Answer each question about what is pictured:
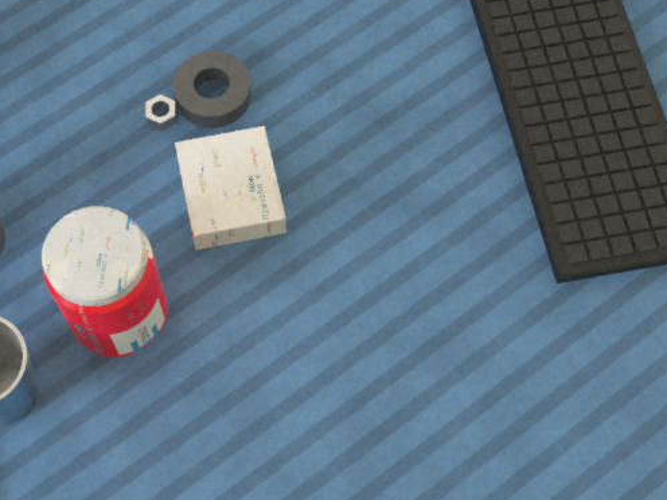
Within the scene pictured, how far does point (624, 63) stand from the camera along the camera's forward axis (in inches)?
37.29

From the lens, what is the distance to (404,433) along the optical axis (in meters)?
0.815

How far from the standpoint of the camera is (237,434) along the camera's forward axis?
0.810m

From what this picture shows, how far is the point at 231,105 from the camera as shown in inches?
36.06

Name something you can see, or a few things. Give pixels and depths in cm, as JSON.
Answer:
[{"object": "nut", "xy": [159, 105], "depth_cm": 92.8}]

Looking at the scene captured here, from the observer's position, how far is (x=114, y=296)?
2.407 feet

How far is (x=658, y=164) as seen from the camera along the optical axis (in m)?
0.908

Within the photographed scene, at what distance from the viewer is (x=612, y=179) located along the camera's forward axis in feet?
2.947
